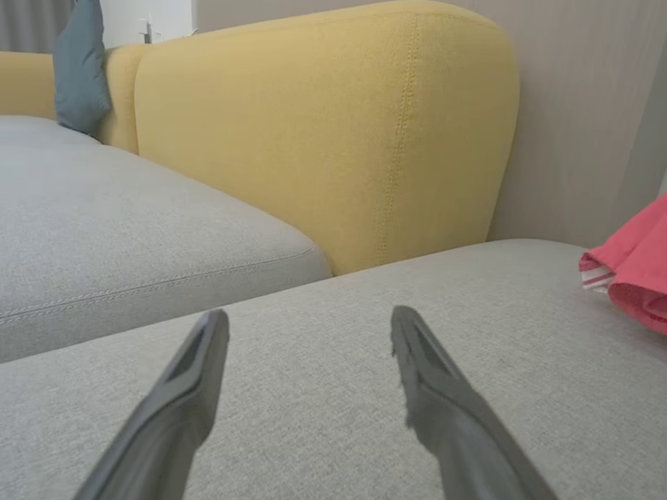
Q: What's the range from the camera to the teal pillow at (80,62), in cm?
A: 146.5 centimetres
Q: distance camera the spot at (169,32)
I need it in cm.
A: 179.7 centimetres
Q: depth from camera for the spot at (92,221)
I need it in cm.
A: 52.9 centimetres
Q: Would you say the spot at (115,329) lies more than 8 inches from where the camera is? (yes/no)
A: yes
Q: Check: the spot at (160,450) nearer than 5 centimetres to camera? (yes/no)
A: no
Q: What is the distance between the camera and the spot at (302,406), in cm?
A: 21.3 centimetres
